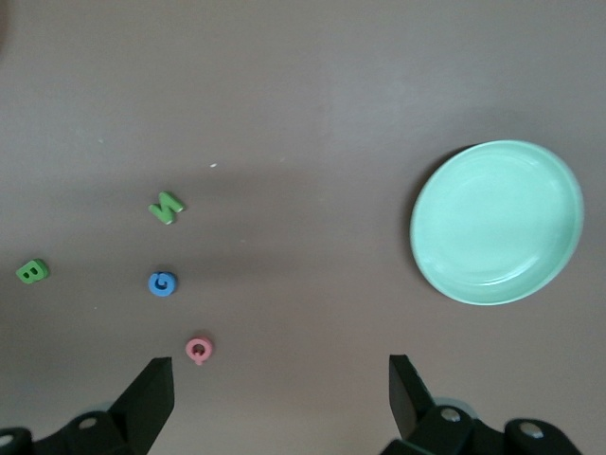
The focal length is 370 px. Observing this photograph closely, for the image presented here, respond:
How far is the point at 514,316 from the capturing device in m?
0.478

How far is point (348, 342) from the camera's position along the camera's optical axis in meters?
0.485

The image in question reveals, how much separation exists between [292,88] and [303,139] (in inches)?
2.28

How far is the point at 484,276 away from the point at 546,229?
0.092 metres

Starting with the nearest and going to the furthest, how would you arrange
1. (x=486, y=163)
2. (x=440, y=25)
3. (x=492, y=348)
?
1. (x=440, y=25)
2. (x=486, y=163)
3. (x=492, y=348)

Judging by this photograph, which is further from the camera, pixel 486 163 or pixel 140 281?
pixel 140 281

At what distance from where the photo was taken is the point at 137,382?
0.126 meters

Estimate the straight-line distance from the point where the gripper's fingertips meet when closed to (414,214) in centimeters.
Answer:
30.3

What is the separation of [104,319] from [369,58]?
46.0 cm

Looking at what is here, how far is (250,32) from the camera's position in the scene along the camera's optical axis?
0.399m

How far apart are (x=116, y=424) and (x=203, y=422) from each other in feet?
1.526

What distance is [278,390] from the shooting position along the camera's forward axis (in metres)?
0.501

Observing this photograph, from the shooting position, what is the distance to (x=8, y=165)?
0.430 metres

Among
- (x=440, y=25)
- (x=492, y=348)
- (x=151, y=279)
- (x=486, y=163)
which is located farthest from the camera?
(x=492, y=348)

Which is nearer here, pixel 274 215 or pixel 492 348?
pixel 274 215

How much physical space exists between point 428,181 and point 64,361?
525 mm

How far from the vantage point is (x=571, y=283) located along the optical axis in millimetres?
468

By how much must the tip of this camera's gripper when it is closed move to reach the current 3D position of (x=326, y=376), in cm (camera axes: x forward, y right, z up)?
(33.3, 3.9, -14.1)

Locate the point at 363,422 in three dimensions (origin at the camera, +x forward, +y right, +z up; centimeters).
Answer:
(51.4, 8.2, -27.3)

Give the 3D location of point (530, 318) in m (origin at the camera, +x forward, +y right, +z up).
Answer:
(0.479, 0.297, -0.119)

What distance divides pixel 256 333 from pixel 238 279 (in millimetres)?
78

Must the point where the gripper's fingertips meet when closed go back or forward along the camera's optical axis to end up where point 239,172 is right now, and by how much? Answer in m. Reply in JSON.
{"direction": "forward", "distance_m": 0.270}

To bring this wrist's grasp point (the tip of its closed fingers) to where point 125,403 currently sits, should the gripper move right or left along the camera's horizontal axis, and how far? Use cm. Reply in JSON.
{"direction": "left", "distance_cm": 4.6}

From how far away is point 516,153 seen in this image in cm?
41.8

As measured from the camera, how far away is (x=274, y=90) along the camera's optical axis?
1.355ft

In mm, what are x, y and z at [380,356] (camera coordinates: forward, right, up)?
(490, 101, -171)
